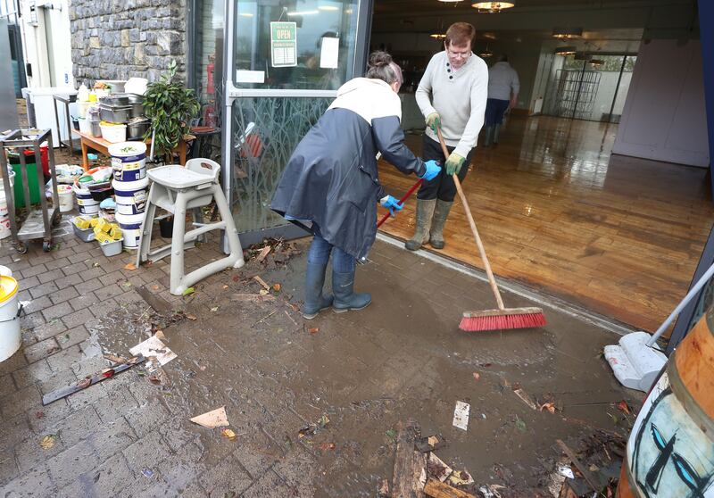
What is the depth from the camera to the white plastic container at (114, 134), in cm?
435.0
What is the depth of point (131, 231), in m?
3.879
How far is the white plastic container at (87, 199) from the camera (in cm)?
418.2
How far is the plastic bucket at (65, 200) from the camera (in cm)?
476.8
